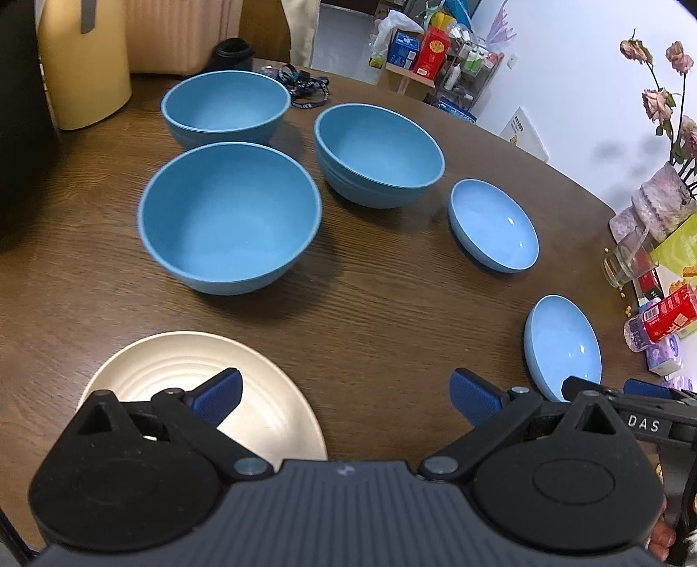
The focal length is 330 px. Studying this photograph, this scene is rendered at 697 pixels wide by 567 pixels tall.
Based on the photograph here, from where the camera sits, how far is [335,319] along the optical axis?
287 mm

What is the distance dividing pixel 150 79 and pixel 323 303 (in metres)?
0.504

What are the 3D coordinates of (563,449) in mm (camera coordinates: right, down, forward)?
(50, 36, 55)

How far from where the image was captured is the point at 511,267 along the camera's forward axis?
13.37 inches

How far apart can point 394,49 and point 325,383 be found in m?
1.860

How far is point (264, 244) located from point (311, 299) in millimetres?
68

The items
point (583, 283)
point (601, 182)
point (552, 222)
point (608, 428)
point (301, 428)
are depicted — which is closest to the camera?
point (608, 428)

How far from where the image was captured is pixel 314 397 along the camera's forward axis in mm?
251

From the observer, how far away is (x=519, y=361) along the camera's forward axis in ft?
1.045

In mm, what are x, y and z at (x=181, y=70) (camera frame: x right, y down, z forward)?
(-266, -358, 388)

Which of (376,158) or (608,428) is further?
(376,158)

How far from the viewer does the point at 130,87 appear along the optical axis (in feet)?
1.123

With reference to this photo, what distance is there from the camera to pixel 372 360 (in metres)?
0.278

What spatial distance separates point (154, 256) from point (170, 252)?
51 mm

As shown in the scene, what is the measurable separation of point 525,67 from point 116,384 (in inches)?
72.68

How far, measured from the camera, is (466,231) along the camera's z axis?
38.0cm

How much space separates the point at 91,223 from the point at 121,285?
9.6 cm

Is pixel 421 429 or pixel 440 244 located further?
pixel 440 244

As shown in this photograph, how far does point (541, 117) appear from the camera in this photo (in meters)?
1.027

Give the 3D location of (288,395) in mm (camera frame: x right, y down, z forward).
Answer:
(-42, 78, 230)

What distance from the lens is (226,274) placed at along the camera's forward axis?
0.271 m

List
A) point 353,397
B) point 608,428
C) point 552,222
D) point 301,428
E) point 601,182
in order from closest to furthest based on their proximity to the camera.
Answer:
1. point 608,428
2. point 301,428
3. point 353,397
4. point 552,222
5. point 601,182

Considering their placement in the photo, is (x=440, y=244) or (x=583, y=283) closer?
(x=440, y=244)
